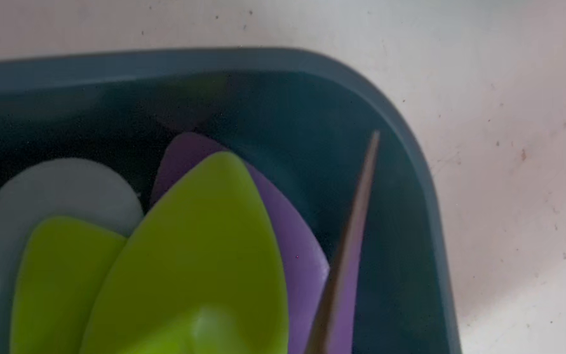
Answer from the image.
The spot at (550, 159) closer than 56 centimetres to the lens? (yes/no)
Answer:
yes
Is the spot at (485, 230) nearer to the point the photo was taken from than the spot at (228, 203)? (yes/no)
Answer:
no
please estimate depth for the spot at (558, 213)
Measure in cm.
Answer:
28.6
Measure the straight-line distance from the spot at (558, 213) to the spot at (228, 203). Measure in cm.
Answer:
25.1
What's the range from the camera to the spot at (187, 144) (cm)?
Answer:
14.8
